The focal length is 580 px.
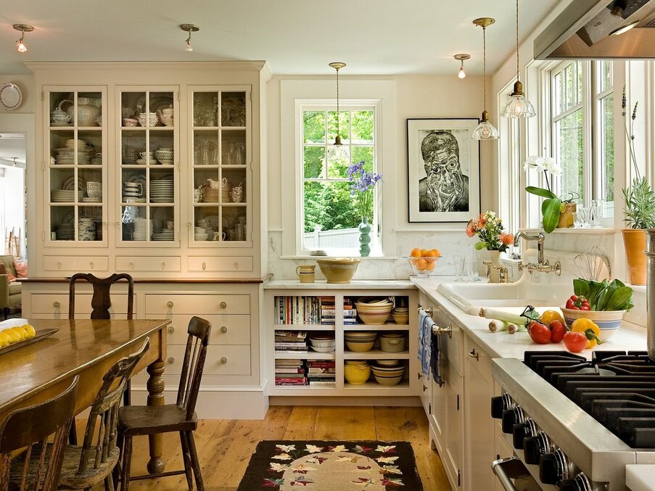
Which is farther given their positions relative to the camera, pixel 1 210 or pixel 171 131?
pixel 1 210

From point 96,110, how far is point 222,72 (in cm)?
101

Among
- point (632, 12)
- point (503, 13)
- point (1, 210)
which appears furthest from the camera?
point (1, 210)

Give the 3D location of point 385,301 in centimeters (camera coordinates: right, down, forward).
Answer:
(44, 43, 442)

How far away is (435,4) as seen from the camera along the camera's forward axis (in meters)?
3.21

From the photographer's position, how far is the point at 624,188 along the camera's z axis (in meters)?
2.47

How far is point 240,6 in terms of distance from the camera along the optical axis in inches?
127

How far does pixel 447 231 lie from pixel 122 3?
9.55ft

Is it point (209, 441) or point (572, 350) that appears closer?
point (572, 350)

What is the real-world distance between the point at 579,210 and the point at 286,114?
261 cm

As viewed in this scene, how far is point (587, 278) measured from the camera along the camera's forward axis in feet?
8.92

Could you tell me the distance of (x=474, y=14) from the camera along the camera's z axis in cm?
335

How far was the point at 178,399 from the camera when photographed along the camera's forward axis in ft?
9.57

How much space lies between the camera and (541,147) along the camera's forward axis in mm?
3695

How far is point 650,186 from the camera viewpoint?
2.34 m

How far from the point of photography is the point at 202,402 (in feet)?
13.8

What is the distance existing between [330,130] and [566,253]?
2438 millimetres

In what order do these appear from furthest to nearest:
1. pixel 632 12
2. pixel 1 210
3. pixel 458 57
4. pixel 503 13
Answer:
pixel 1 210
pixel 458 57
pixel 503 13
pixel 632 12

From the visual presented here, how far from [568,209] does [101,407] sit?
228 cm

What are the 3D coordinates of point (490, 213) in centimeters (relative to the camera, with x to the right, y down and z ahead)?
(114, -22, 408)

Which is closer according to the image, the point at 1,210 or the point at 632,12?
the point at 632,12

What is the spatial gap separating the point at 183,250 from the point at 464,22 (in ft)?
8.16

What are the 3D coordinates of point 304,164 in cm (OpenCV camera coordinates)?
(-19, -68, 483)
